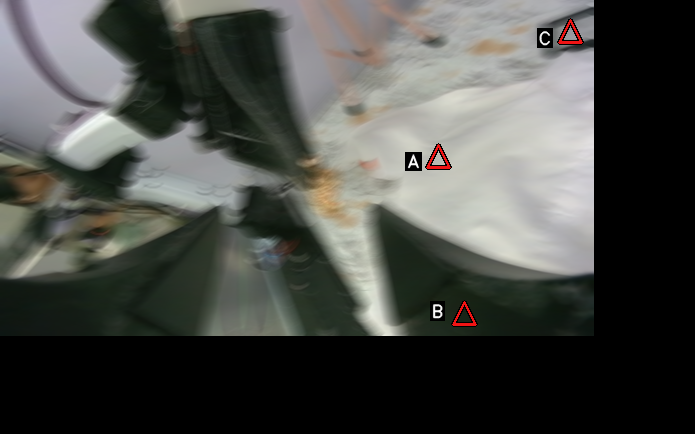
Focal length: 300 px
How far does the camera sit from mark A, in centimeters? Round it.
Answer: ~48 centimeters
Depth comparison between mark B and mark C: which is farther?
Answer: mark C
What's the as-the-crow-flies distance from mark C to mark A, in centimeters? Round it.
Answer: ~26 centimeters
